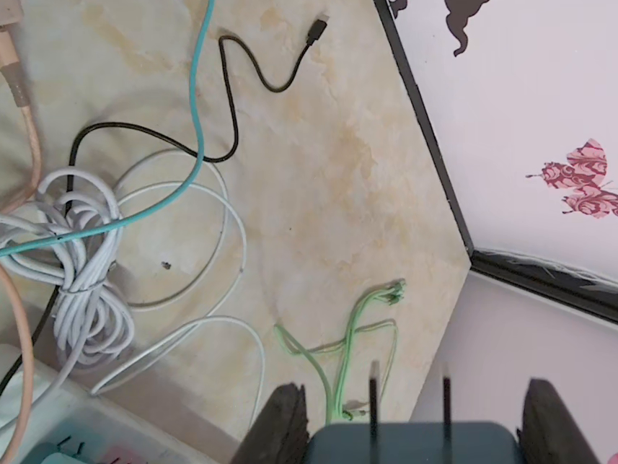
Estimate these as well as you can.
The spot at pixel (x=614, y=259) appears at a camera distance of 70.7 cm.
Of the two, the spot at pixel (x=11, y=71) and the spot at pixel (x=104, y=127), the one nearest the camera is the spot at pixel (x=11, y=71).
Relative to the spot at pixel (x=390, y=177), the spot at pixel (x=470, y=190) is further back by 20.1 cm.
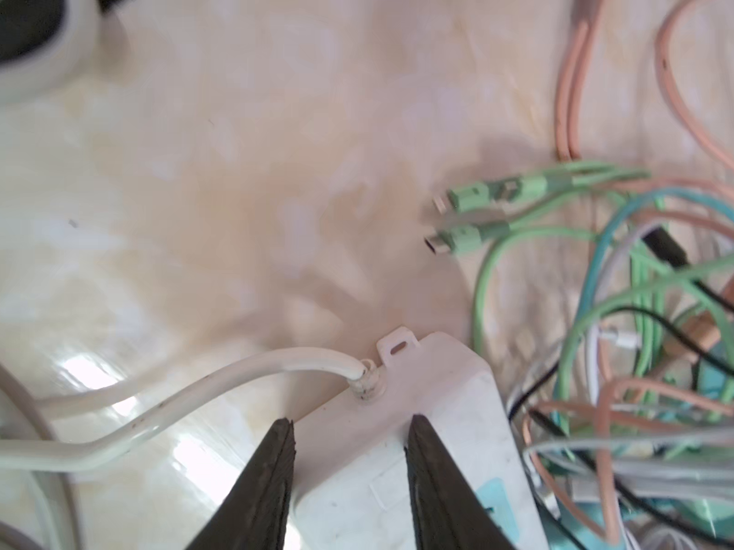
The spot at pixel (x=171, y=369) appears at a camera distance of 9.9 cm.
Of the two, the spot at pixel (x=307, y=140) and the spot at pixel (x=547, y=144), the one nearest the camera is the spot at pixel (x=307, y=140).
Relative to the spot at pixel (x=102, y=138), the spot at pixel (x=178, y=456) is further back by 2.6 cm.
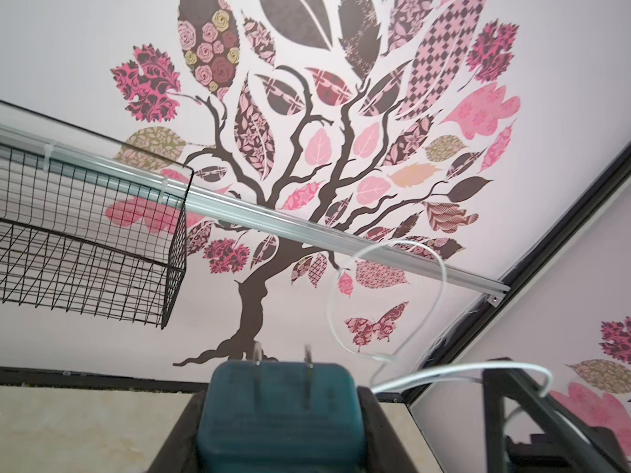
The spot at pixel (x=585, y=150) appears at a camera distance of 70.7 cm.
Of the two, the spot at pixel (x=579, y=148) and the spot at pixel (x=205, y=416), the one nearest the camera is the spot at pixel (x=205, y=416).
